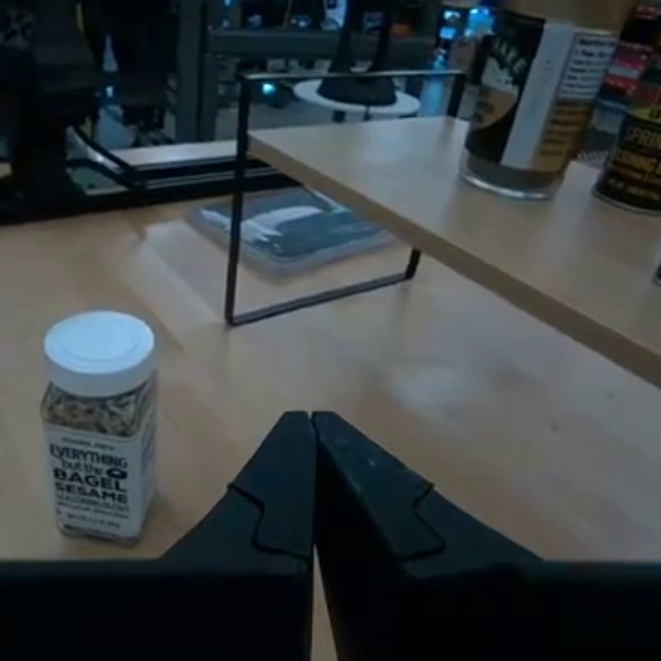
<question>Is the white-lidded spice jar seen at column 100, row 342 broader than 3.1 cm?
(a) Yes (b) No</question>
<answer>a</answer>
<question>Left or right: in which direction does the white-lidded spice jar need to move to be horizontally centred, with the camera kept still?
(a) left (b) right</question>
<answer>b</answer>
